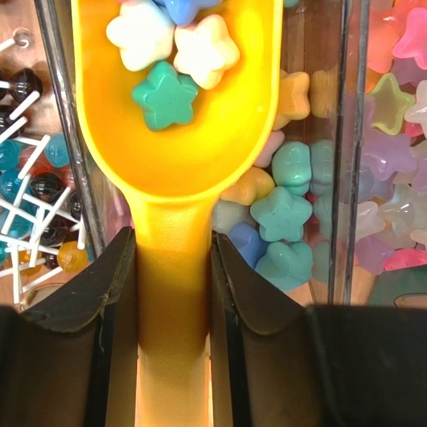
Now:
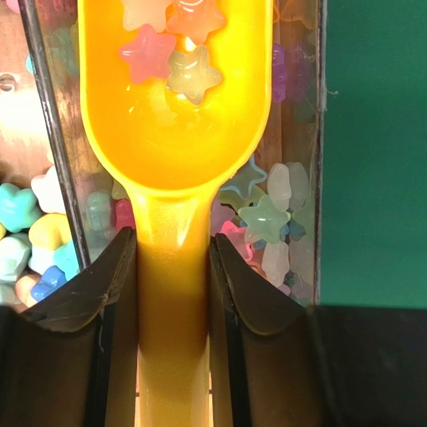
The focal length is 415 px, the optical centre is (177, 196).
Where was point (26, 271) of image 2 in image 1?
hidden
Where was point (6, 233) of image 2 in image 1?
hidden
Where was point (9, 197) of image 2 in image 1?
hidden
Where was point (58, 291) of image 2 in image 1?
on the gripper
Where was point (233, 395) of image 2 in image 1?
on the gripper
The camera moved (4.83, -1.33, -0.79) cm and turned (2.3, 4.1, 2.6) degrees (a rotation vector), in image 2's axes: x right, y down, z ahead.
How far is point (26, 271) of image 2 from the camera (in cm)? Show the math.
Match in image 1: hidden, so can't triangulate
Estimated depth ≈ 19.9 cm
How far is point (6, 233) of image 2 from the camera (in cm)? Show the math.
Match in image 1: hidden, so can't triangulate
Estimated depth ≈ 19.4 cm
